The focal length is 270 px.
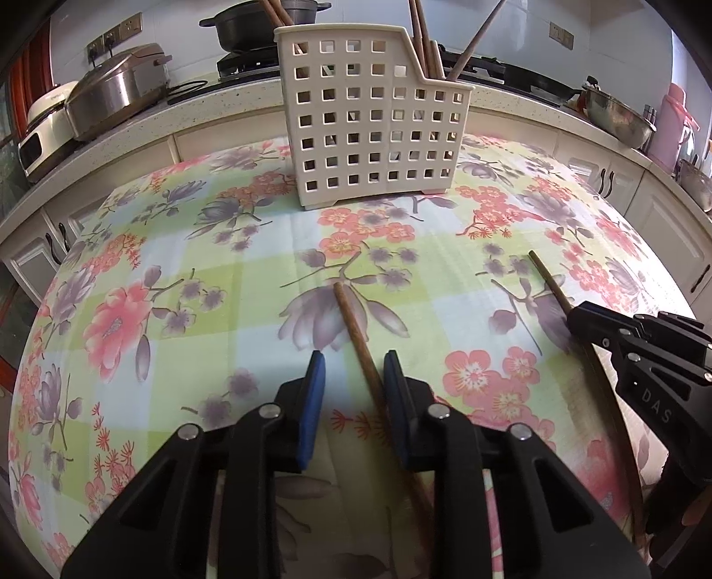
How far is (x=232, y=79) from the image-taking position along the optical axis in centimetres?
37.0

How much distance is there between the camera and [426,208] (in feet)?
0.727

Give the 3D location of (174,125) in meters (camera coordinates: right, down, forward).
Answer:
(-0.253, -0.235, 0.269)

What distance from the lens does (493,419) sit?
0.111 m

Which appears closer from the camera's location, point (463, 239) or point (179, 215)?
point (463, 239)

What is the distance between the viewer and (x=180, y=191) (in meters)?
0.262

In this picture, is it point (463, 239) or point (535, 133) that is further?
point (535, 133)

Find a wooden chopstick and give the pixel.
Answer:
[356, 329]

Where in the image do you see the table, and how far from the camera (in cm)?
(147, 338), 13.9 cm

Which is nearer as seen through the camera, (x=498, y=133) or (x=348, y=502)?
(x=348, y=502)

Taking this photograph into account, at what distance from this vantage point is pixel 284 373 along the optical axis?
130mm

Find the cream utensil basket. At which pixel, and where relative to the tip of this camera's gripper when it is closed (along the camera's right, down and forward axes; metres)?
[369, 129], offset (0.011, -0.153, 0.044)

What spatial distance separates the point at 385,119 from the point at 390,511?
0.761 feet

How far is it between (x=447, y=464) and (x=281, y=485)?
0.257 ft

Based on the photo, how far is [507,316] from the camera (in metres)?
0.150

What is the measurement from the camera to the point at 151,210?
0.243 metres

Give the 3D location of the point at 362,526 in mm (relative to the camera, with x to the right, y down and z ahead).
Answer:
(3, 96, 83)

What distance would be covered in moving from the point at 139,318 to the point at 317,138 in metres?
0.179

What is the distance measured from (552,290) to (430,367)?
118 millimetres

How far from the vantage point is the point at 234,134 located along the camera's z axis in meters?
0.325
